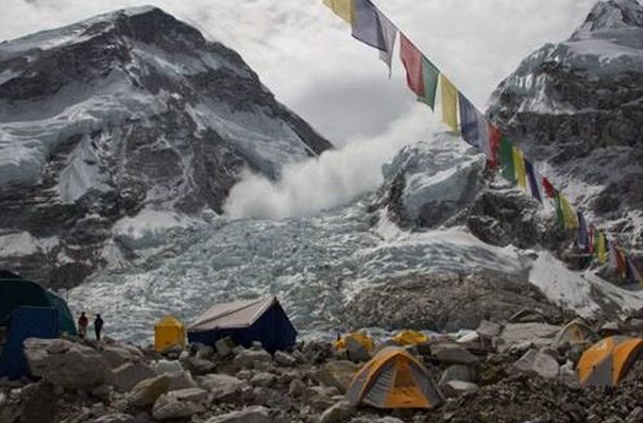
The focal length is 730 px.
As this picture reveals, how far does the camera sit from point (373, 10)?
13.9m

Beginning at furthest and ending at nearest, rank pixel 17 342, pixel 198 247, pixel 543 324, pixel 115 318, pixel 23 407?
pixel 198 247, pixel 115 318, pixel 543 324, pixel 17 342, pixel 23 407

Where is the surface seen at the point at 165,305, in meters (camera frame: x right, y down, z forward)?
(-12.90, 7.76, 59.86)

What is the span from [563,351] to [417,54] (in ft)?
22.7

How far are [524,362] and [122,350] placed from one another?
7.40 m

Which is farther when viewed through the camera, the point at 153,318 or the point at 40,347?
the point at 153,318

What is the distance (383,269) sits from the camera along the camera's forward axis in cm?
7109

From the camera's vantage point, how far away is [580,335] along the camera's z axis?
1508cm

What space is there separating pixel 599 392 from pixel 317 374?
4366 mm

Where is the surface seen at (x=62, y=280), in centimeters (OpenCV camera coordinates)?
(-2827, 747, 7893)

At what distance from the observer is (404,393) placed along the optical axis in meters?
9.65

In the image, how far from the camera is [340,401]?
955 centimetres

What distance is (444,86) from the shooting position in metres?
16.7

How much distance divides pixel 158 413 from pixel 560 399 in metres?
4.62

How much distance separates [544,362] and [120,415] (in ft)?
20.0

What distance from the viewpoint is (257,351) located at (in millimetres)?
15161

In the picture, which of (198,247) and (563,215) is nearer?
(563,215)

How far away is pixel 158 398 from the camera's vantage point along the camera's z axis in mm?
8877

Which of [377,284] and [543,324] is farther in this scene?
[377,284]

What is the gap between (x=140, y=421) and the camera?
847 cm

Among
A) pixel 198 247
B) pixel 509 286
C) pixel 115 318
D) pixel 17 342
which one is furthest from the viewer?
pixel 198 247

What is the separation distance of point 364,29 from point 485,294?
5007 centimetres

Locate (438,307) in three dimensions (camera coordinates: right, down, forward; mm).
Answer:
(9514, 7836, 59425)
